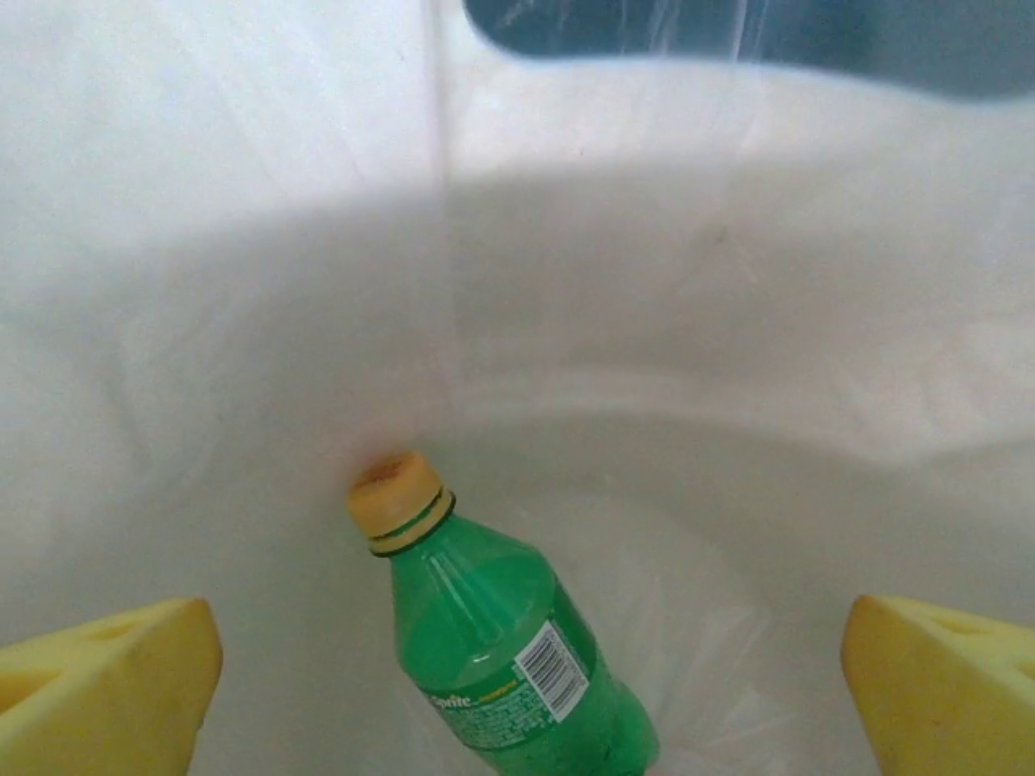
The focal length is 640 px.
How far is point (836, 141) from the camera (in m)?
0.110
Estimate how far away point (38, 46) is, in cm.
7.3
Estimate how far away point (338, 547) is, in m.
0.214
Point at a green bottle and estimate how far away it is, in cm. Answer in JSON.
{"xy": [502, 647], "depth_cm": 19.9}
